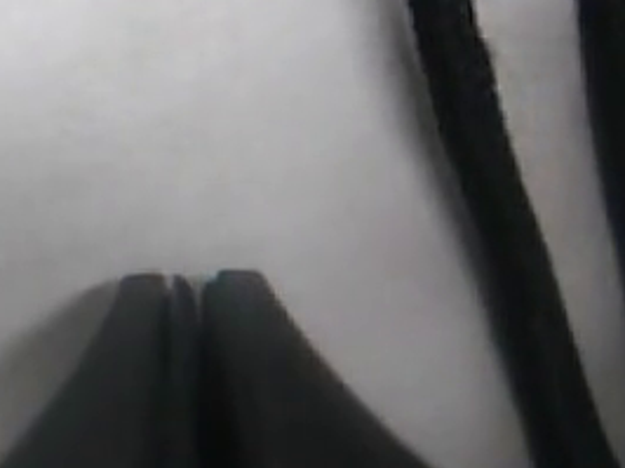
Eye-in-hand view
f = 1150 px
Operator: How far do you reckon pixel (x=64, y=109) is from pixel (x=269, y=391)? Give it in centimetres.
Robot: around 4.3 centimetres
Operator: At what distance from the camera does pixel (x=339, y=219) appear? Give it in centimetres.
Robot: around 12.8 centimetres
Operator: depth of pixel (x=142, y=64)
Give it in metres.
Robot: around 0.122 metres
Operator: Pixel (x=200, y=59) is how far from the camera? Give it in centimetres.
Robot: around 12.3 centimetres
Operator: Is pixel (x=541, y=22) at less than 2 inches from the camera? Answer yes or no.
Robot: no
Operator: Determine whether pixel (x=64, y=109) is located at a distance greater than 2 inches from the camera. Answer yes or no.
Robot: yes
